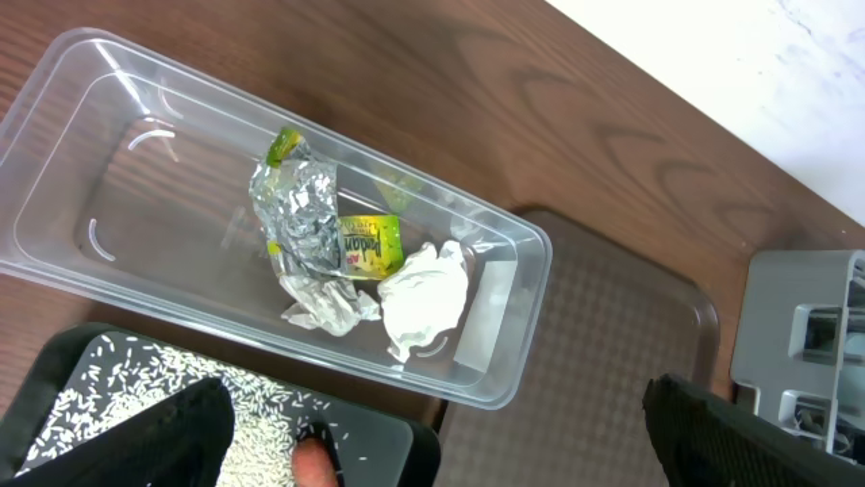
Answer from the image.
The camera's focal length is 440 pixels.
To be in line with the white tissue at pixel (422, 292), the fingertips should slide 11 mm left.
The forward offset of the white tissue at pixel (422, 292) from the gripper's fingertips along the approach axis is 228 mm.
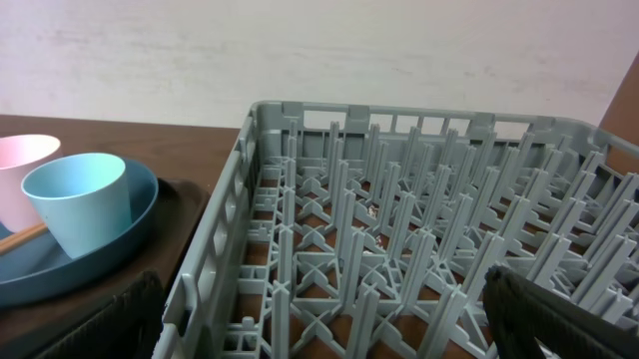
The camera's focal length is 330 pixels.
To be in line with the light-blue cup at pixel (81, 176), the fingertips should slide 226 mm left.
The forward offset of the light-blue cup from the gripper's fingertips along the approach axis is 206 mm.
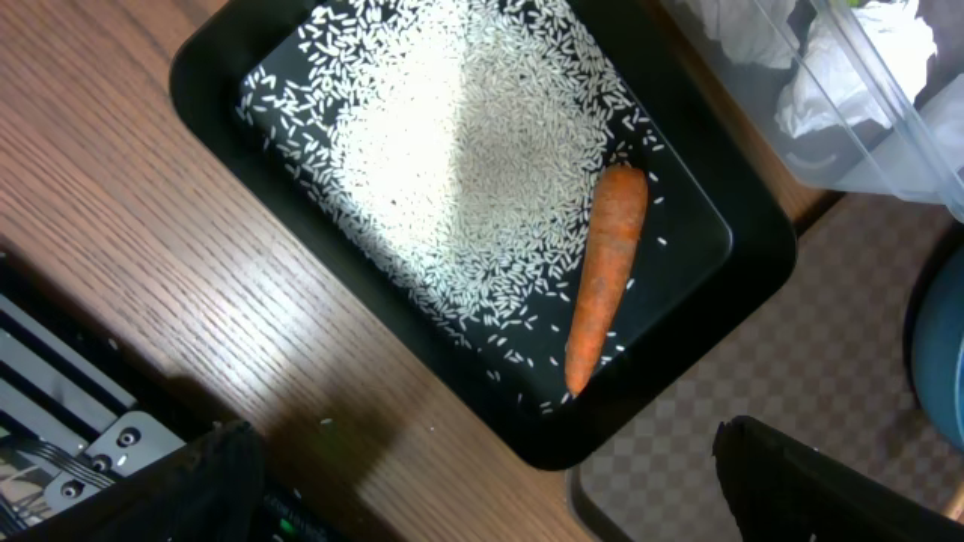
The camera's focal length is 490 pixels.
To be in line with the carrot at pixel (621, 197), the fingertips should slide 69 mm right.
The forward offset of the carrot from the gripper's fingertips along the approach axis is 170 mm.
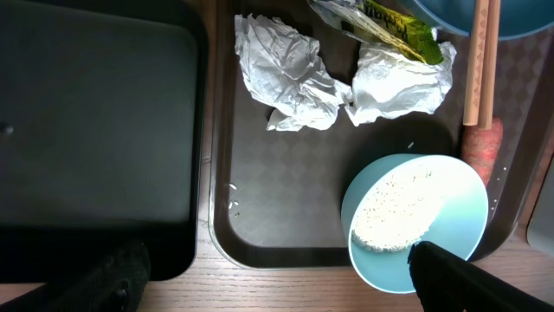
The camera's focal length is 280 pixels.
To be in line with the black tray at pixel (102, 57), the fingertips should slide 119 mm left.
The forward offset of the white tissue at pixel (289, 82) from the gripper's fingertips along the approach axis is 118 mm.
